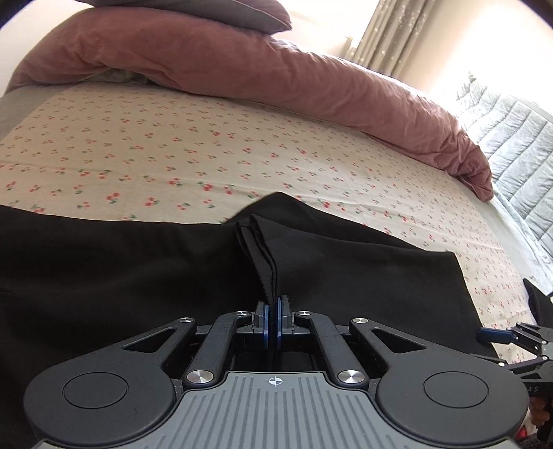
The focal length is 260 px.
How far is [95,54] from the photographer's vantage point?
13.52 inches

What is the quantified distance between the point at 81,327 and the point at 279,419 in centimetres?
14.7

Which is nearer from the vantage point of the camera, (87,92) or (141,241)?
(141,241)

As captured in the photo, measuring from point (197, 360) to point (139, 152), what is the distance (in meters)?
0.321

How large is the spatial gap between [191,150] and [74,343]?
0.297 meters

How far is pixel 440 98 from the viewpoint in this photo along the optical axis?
1528 mm

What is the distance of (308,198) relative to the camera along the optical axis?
0.342 meters

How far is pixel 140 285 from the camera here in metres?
0.151

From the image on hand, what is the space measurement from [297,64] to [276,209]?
0.432 meters

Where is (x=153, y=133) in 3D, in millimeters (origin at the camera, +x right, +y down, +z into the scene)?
(-189, -159, 335)

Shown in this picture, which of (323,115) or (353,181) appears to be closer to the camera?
(353,181)

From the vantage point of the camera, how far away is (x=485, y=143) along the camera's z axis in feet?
3.566

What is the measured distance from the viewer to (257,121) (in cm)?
47.3

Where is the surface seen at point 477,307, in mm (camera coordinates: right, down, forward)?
(318, 109, 310)

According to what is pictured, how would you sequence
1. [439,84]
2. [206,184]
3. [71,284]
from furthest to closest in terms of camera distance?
[439,84], [206,184], [71,284]

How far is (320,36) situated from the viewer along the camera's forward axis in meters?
1.821

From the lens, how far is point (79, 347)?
4.61 inches

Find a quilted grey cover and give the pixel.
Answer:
(511, 137)

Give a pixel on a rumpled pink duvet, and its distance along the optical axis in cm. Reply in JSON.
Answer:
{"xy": [276, 79], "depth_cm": 48.7}

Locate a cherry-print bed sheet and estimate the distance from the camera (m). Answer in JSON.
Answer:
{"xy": [173, 155], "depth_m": 0.315}
